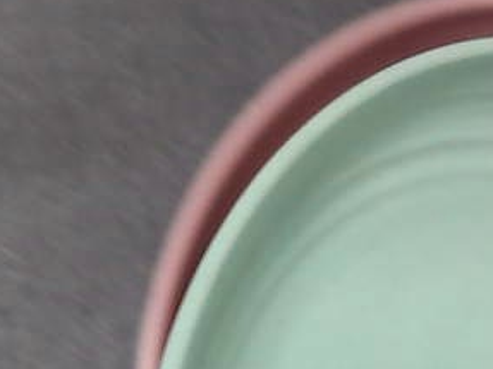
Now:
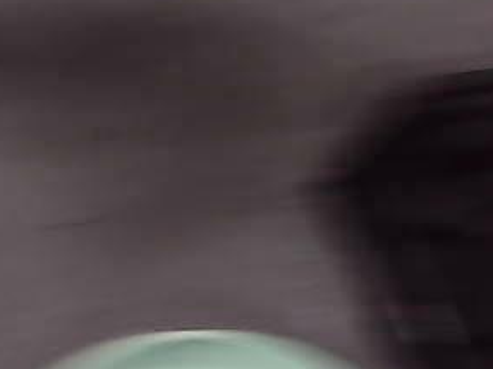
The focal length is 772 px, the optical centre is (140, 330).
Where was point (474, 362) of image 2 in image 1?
out of view
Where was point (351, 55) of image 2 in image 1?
out of view
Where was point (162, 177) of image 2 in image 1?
out of view
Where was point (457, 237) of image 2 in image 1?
out of view
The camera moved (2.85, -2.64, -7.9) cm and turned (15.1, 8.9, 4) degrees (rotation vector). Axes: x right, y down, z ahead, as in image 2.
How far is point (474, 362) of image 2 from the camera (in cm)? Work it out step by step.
Same point in image 1: out of view, so can't triangulate
Estimated depth ≈ 34.6 cm
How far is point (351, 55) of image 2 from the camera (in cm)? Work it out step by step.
Same point in image 1: out of view, so can't triangulate
Estimated depth ≈ 41.1 cm
